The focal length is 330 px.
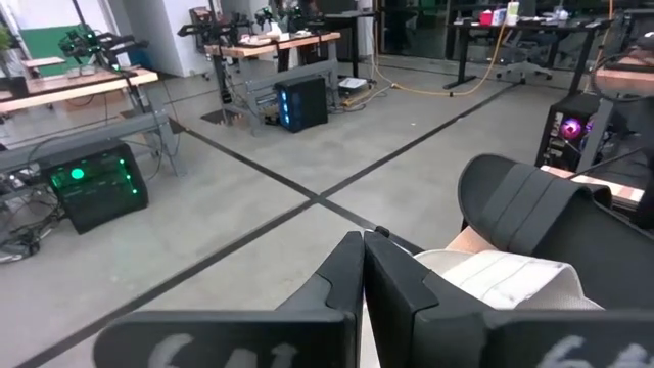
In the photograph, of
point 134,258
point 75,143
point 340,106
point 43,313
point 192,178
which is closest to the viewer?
point 43,313

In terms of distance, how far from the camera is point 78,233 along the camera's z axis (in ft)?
7.142

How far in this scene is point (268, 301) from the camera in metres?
1.595

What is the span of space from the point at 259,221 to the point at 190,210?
547 millimetres

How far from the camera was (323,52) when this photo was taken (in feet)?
11.781

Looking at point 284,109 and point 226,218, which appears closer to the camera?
point 226,218

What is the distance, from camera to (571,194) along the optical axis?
0.307 meters

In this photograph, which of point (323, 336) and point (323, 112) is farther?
point (323, 112)

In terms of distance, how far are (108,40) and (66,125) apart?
78.7 cm

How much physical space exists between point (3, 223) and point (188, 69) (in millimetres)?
3998

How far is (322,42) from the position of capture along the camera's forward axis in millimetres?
3354

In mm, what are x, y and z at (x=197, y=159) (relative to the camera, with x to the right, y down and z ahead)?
(-1212, -249, 3017)

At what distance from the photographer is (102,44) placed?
8.496 feet

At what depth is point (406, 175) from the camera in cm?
251.5

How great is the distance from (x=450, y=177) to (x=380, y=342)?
2.516 metres

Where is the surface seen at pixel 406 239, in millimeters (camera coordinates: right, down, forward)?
(431, 298, 1888)

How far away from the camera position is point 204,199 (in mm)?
2419
